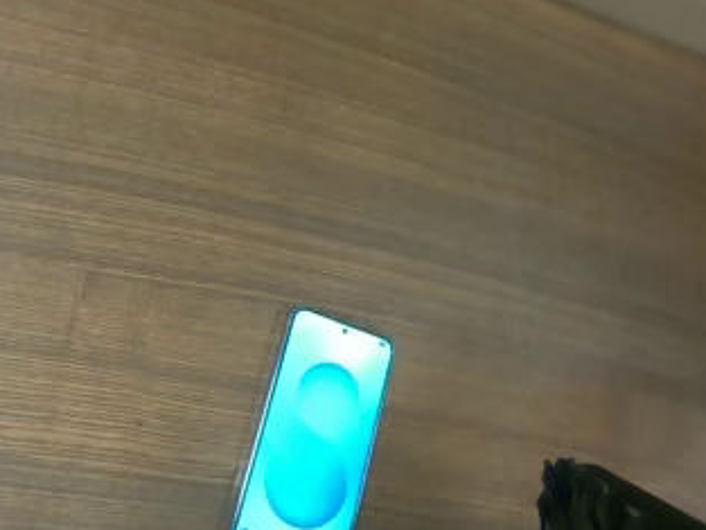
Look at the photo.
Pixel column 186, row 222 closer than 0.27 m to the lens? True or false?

False.

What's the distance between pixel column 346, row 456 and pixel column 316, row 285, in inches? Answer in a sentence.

Pixel column 316, row 285 lies at a distance from pixel column 346, row 456 of about 4.0 in.

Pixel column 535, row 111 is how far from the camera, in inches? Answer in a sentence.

Relative to the camera, pixel column 535, row 111 sits at a depth of 22.3 in.

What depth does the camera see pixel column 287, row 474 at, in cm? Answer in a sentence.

The camera sees pixel column 287, row 474 at a depth of 41.9 cm.

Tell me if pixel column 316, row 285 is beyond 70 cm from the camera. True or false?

False.

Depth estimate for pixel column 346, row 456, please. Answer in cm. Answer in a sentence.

Pixel column 346, row 456 sits 43.7 cm from the camera.

